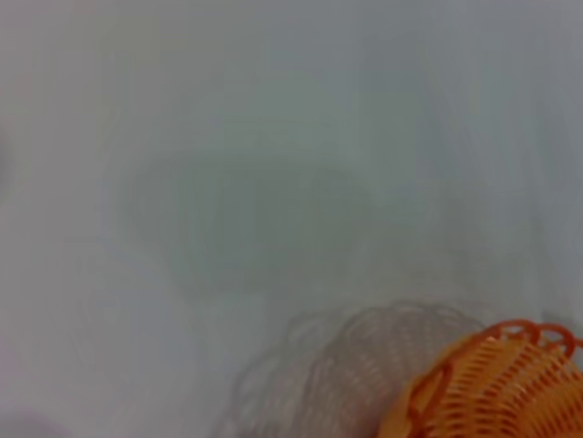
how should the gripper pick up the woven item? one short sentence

Pinch its rim gently so the weave doesn't bend.

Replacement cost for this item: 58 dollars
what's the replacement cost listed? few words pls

58 dollars

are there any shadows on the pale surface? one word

Yes

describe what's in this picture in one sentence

An orange woven basket with a looped rim sits partly in view at the bottom right, casting a lacy shadow on a plain pale grey surface.

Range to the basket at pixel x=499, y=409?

It's roughly 0.273 m from the lens.

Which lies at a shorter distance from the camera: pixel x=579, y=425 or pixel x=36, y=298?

Pixel x=36, y=298 is in front.

